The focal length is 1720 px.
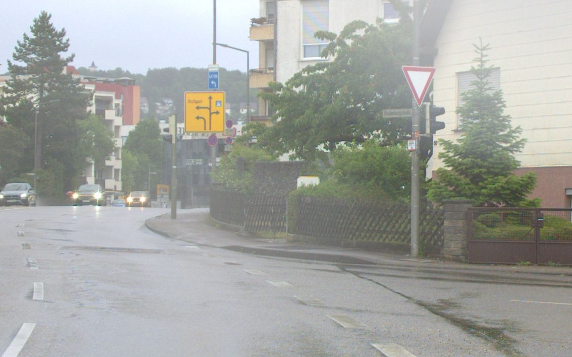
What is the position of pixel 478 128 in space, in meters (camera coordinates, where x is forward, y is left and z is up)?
(37.93, -4.24, 1.09)

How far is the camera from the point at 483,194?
32.0m

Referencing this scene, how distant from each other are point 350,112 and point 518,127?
32.4 feet

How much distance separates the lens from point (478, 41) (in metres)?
38.0

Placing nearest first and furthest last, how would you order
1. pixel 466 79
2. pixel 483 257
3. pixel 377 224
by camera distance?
pixel 483 257 < pixel 377 224 < pixel 466 79

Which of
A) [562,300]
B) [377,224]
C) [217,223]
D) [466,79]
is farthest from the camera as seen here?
[217,223]

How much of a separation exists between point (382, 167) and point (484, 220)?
567 cm

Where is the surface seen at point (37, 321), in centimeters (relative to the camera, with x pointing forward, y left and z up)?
(1670, 241, -138)

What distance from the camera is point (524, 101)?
36.3 m

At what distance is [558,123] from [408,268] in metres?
8.27

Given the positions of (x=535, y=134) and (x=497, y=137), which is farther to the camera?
(x=535, y=134)

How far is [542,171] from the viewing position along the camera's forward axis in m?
35.7

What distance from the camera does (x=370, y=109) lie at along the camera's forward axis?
140ft

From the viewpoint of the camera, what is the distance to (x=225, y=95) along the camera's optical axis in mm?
62501

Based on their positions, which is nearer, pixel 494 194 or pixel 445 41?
pixel 494 194

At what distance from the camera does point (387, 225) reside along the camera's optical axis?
33206mm

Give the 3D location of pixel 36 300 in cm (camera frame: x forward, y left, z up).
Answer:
(1943, 281, -137)

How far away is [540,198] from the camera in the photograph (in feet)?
104

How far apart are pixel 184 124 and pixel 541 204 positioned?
31912 millimetres

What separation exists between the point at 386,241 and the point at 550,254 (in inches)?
163

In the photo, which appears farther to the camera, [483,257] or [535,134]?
[535,134]

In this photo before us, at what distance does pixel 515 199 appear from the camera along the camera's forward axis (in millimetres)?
31806

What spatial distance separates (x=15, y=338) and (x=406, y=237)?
59.5 ft
